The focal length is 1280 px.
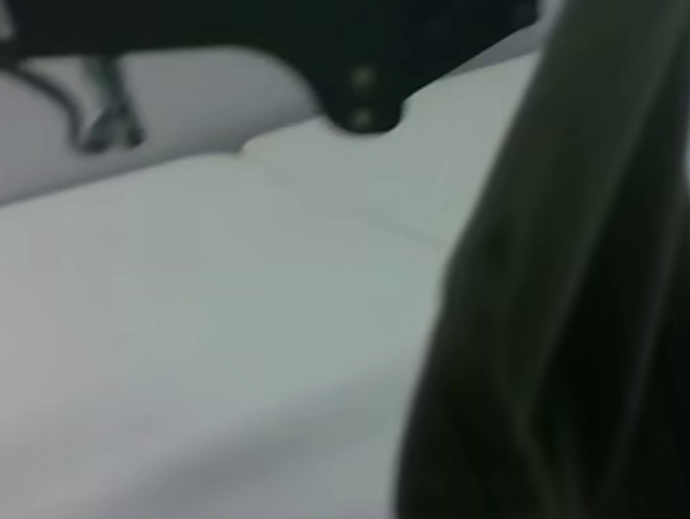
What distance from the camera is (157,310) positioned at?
0.636m

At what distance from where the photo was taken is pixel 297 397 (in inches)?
21.07

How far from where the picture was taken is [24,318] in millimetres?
644

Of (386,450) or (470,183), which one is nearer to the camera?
(386,450)

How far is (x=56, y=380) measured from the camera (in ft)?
1.896

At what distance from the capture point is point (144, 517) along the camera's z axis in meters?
0.467

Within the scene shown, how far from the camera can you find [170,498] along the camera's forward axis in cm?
47.7

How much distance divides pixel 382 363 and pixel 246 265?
5.67 inches

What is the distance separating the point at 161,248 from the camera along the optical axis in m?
0.711

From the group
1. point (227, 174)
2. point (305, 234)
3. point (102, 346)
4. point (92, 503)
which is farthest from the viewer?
point (227, 174)

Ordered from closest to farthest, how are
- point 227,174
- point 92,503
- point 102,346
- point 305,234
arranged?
point 92,503
point 102,346
point 305,234
point 227,174

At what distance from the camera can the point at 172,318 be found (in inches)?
24.54

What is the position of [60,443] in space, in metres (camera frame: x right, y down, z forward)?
(-0.114, 0.074, 0.526)

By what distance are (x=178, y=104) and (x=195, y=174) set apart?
6.4 cm

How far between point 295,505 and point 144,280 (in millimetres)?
241

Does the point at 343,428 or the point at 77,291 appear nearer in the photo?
the point at 343,428

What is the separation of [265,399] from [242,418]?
0.015 metres

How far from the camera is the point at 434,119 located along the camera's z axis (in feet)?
2.872

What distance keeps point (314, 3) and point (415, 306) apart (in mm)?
315

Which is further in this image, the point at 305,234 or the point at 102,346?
the point at 305,234

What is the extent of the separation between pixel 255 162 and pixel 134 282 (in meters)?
0.188

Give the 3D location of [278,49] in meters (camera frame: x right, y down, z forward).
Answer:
(-0.016, -0.051, 0.311)

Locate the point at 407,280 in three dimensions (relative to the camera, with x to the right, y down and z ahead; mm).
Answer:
(31, 11, 633)
